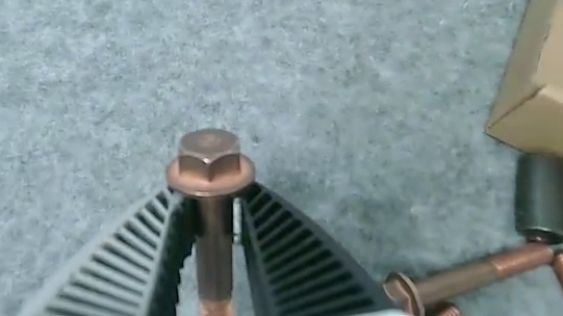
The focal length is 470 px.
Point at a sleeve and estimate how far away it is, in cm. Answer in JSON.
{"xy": [542, 196], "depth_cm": 18.4}
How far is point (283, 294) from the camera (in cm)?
9.0
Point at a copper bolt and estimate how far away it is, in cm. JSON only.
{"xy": [214, 257], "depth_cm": 12.6}
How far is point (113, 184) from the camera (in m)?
0.190
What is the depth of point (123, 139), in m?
0.199
